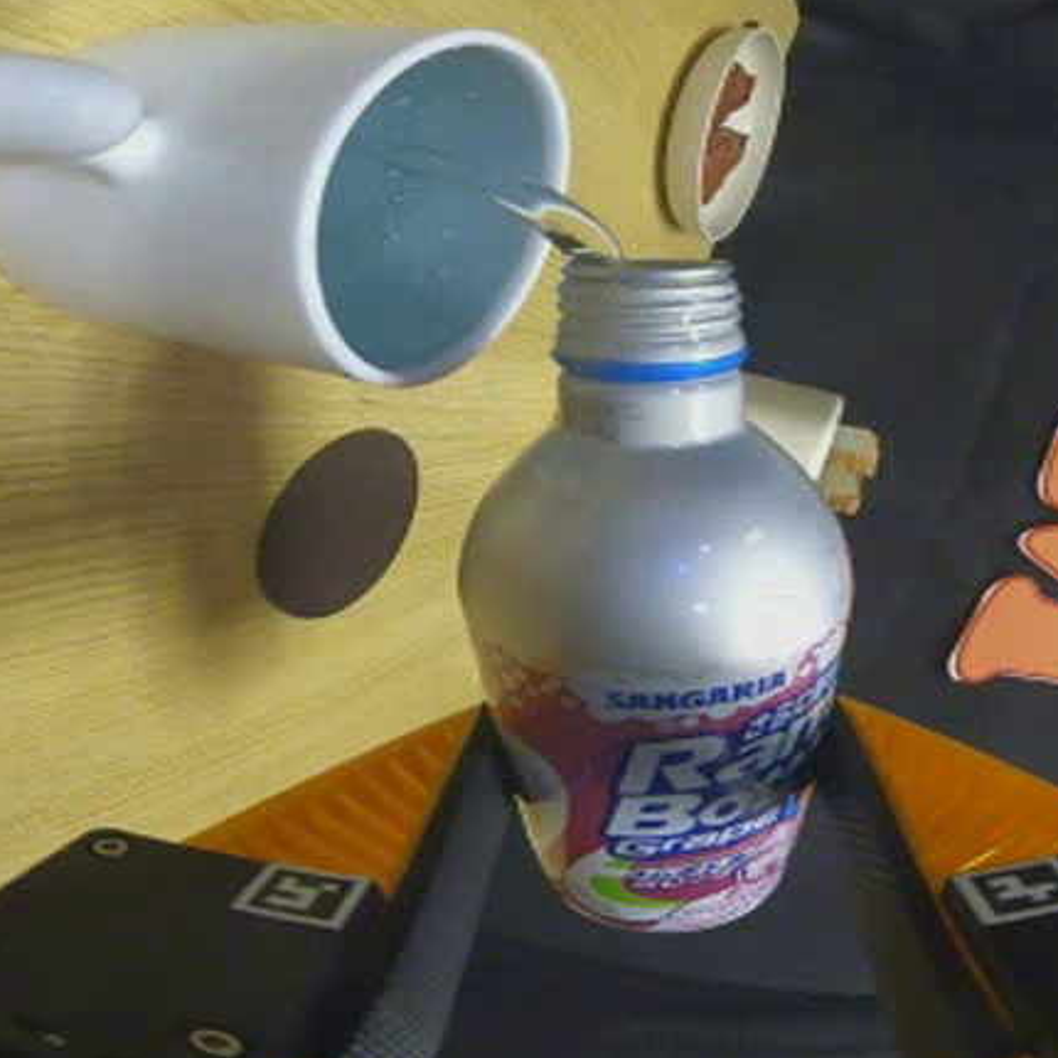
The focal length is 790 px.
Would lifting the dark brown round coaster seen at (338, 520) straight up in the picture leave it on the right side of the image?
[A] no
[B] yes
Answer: [A]
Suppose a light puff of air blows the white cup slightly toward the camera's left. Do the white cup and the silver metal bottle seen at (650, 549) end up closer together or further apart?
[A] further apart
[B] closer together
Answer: [A]
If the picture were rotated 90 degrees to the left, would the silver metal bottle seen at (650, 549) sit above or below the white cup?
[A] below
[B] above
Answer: [B]
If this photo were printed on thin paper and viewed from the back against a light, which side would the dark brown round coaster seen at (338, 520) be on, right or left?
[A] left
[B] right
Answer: [B]
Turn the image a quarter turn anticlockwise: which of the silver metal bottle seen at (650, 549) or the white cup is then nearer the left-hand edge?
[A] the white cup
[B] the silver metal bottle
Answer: [A]
